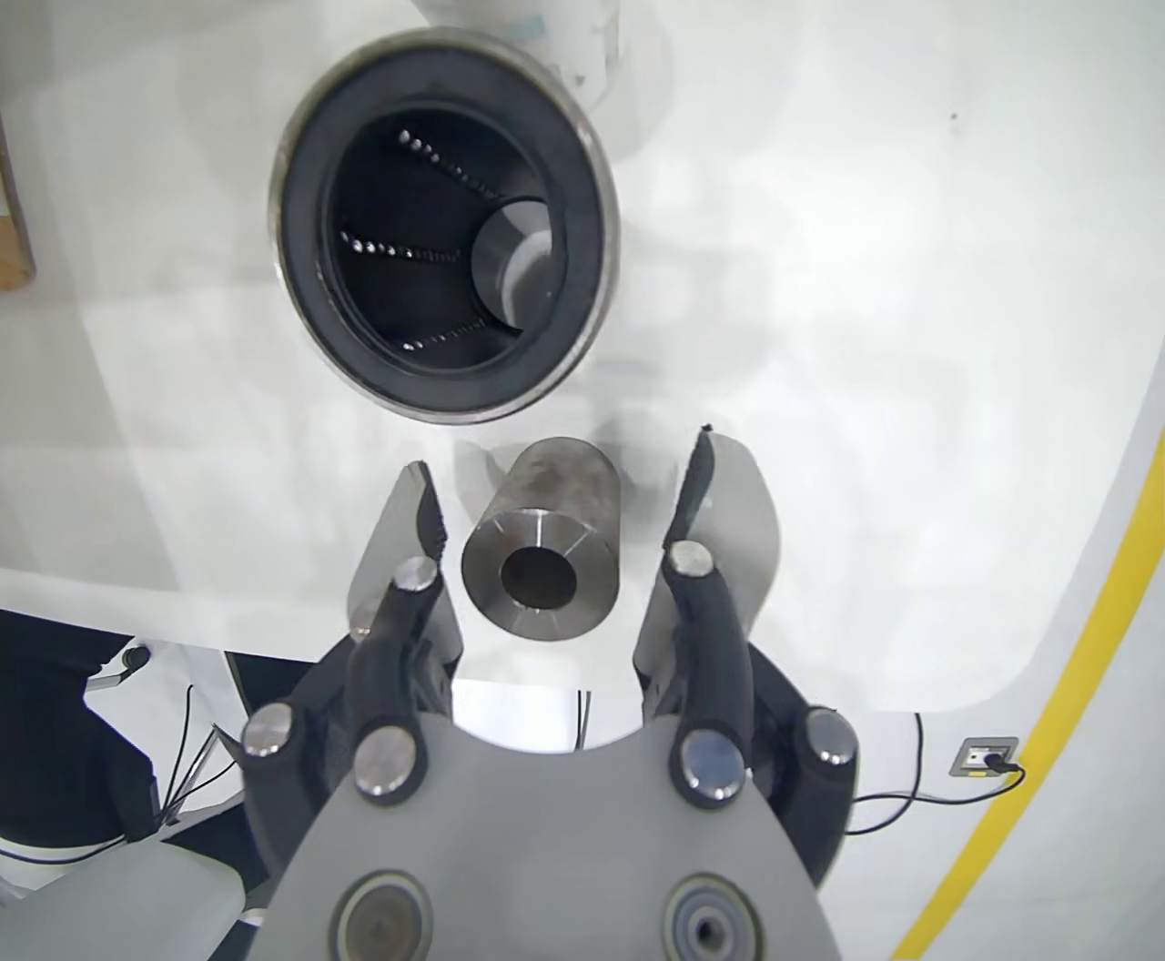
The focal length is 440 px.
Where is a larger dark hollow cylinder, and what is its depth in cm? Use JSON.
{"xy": [441, 227], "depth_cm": 10.2}
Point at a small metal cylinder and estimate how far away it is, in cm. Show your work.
Position in the image: (543, 565)
Endpoints: (470, 537), (618, 540)
Apparent size = sqrt((618 - 470)**2 + (540 - 537)**2) = 148 px
Real size ~ 3.4 cm
Depth = focal length * real size / apparent size = 440 * 3.4 / 148 = 10.1 cm
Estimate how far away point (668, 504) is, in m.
0.143
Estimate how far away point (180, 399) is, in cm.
15.6
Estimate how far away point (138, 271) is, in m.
0.140
